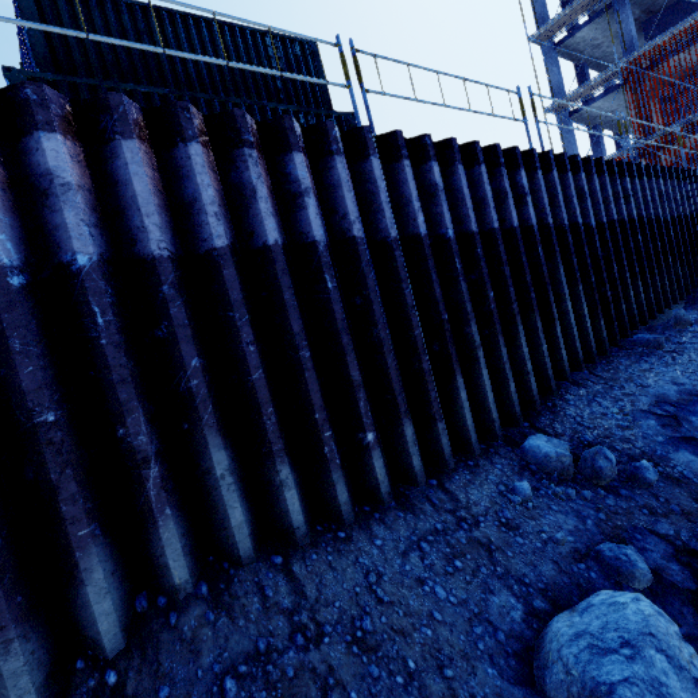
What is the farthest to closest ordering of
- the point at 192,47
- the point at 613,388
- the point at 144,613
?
the point at 192,47, the point at 613,388, the point at 144,613

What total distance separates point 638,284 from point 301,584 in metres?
8.79

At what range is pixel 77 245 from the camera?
317 cm

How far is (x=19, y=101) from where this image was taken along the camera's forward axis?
3158mm

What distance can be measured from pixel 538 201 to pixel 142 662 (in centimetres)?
749

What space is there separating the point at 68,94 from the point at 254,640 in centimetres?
777

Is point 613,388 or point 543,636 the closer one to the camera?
point 543,636

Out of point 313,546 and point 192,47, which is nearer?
point 313,546

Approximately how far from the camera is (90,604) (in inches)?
114

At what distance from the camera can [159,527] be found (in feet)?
10.4

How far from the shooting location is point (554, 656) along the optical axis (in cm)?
295

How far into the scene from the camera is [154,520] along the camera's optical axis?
317cm

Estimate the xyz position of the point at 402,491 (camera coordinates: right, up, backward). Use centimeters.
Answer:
(58, -154, -454)

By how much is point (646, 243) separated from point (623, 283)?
1.68 meters

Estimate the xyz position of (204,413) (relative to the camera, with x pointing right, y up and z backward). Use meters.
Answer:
(-1.14, -0.52, -3.47)

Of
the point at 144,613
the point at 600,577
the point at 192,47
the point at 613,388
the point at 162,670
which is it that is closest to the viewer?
the point at 162,670

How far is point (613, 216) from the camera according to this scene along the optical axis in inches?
328

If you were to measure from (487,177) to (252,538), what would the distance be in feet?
17.9

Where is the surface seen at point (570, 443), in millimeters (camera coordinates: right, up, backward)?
(2889, -1241, -5412)

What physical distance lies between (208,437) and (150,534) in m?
0.79

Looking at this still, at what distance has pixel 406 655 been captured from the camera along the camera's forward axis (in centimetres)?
312

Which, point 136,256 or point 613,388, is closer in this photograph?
point 136,256

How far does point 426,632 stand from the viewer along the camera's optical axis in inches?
129
